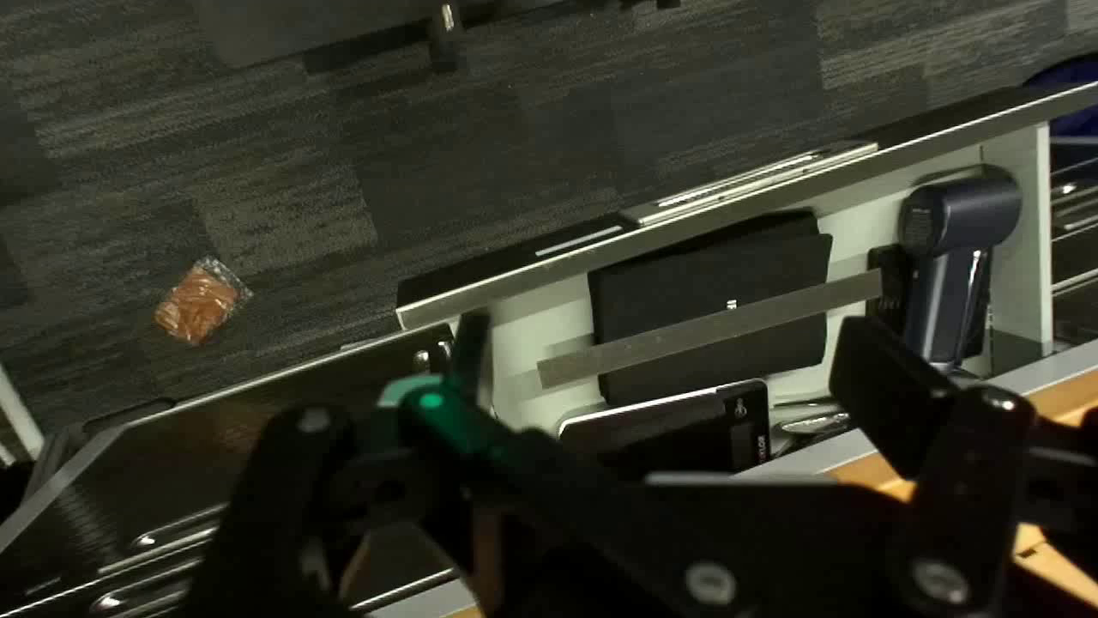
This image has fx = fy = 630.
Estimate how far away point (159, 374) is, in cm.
125.6
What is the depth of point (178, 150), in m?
1.183
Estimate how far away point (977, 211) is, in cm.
54.1
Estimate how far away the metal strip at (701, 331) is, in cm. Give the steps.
Actual span: about 31.8 cm
Edges: (540, 375), (881, 282)
Span in the image = sqrt((881 - 540)^2 + (375 - 282)^2) = 353 px
Distance = focal length * actual span / span in the image = 630 * 31.8 / 353 = 56.8 cm
